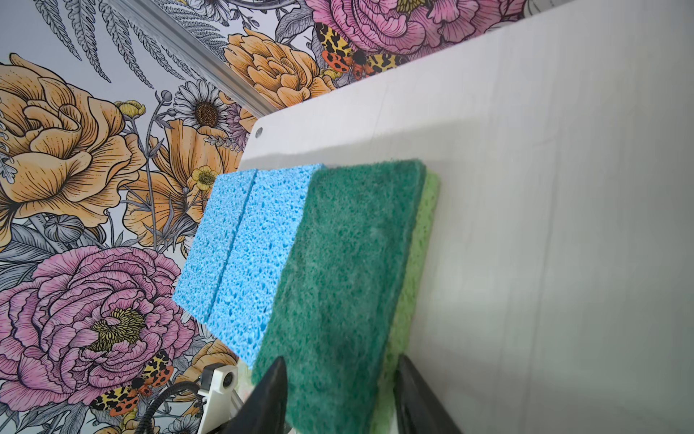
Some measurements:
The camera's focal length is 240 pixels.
Is the blue sponge at (198,282) located on the left relative to the gripper in this image? Reply YES or NO. -> YES
Would the hand remain short of the blue sponge at (198,282) following a 0.06 m forward move along its axis? Reply YES or NO. -> YES
What would it take, sideways and vertically, for the arm to point at the dark green sponge at (343,275)? (Unit: metres) Roughly is fine. -> 0.00 right; 0.02 up
